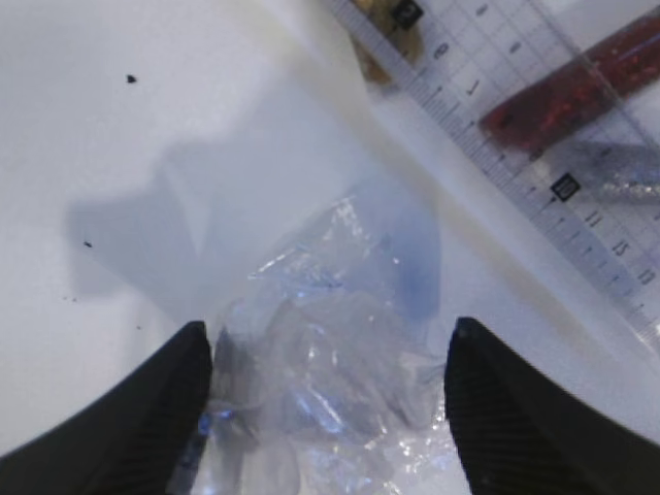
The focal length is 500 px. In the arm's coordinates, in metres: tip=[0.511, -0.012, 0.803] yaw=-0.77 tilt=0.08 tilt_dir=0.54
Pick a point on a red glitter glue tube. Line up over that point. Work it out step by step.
Red glitter glue tube: pixel (579, 83)
Going straight down, the gripper lands at: (326, 315)
Error right in the image ~ 0.054 m
Error up in the image ~ 0.058 m
Image right, in the arm's axes = (cos(yaw), sin(yaw)) = (cos(-0.77), sin(-0.77)) = (0.718, -0.696)
Image up, in the arm's axes = (-sin(yaw), cos(yaw)) = (0.696, 0.718)
Move = error right * image right + error up * image up = 0.054 * (0.718, -0.696) + 0.058 * (0.696, 0.718) = (0.079, 0.004) m
Goal = tip + move = (0.511, -0.012) + (0.079, 0.004) = (0.590, -0.008) m
Distance to move = sqrt(0.079**2 + 0.004**2) = 0.079 m
Already lined up (within 0.02 m)? 0.079 >= 0.02, so no
